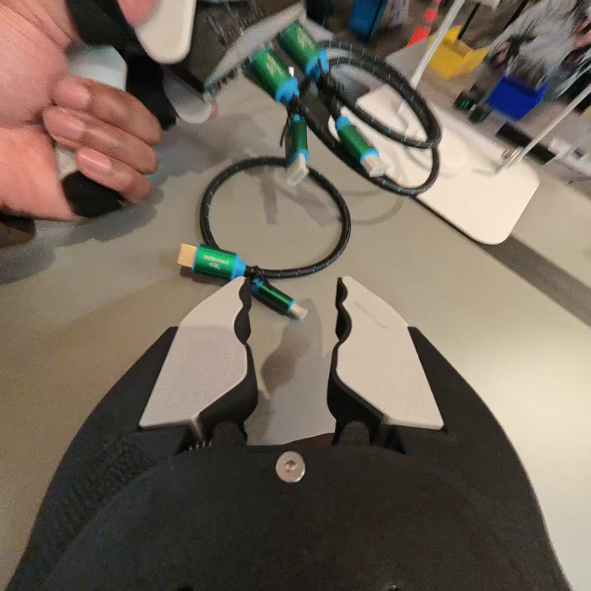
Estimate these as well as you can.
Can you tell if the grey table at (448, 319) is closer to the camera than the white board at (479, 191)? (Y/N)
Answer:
Y
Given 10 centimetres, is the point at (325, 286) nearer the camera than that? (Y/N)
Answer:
N
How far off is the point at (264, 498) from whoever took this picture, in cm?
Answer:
5 centimetres
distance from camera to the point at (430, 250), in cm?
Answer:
23 centimetres
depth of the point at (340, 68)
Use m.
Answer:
0.34 metres
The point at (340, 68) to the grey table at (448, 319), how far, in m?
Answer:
0.37 metres
